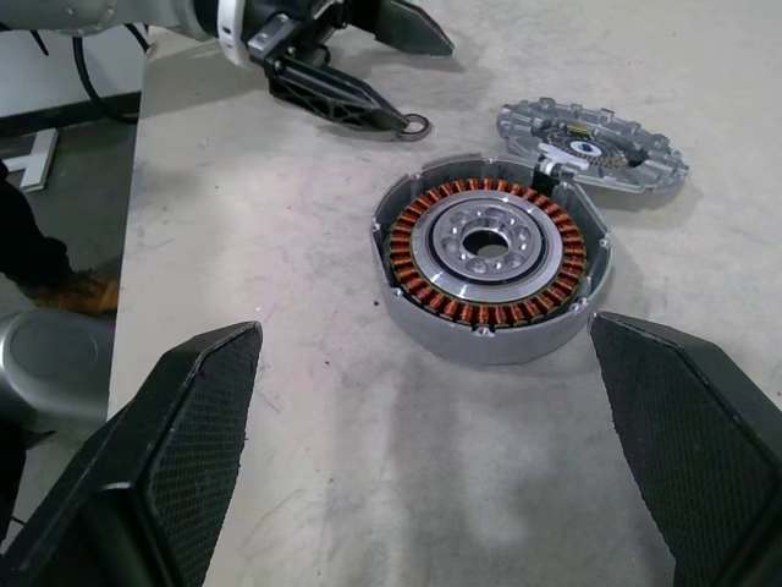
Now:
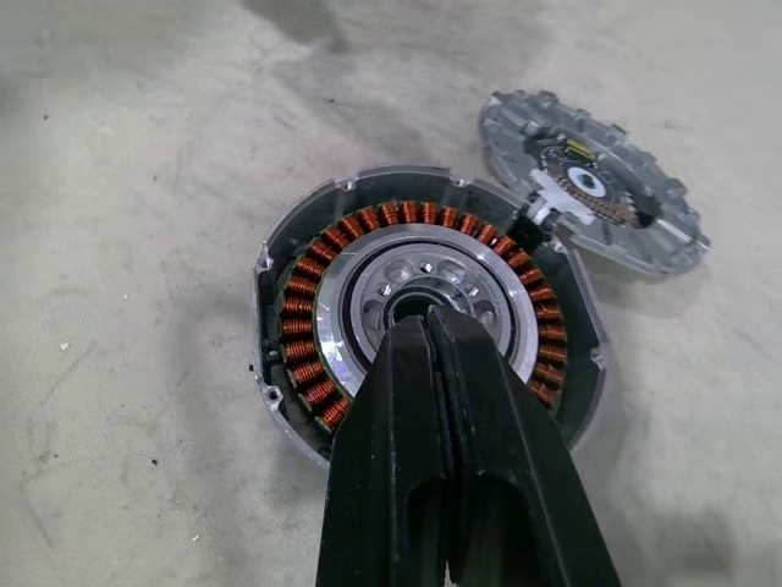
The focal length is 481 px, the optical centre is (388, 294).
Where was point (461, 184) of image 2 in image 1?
[491, 161]
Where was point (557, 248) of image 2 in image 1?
[565, 187]
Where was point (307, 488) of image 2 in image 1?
[426, 365]
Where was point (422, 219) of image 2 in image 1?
[469, 188]
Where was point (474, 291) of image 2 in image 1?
[512, 221]
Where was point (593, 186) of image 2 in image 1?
[591, 150]
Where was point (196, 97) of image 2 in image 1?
[303, 156]
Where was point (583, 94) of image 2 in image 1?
[576, 95]
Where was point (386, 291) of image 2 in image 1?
[454, 231]
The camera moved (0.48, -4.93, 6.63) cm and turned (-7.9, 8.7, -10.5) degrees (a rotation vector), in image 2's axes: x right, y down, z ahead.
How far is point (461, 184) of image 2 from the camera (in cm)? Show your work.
In image 1: (491, 161)
Lens distortion: small
With the camera's turn undone = (491, 161) rotated by (7.9, -8.7, 10.5) degrees = (449, 106)
Shift in y = 106 - 184 = -78 px
Pixels from centre = 106 - 294 = -188 px
Depth = (focal length · move down - pixels from centre · move ahead) / shift = (481 · (-4.93) - (-188) · 6.63) / (-78) = (-2371.33 - (-1246.44)) / (-78) = -1124.89 / (-78) = 14.4 cm
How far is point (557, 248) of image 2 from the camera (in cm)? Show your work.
In image 1: (565, 187)
Lens distortion: small
With the camera's turn undone = (565, 187) rotated by (7.9, -8.7, 10.5) degrees = (513, 150)
Shift in y = 150 - 248 = -98 px
Pixels from centre = 150 - 294 = -144 px
Depth = (focal length · move down - pixels from centre · move ahead) / shift = (481 · (-4.93) - (-144) · 6.63) / (-98) = (-2371.33 - (-954.72)) / (-98) = -1416.61 / (-98) = 14.5 cm
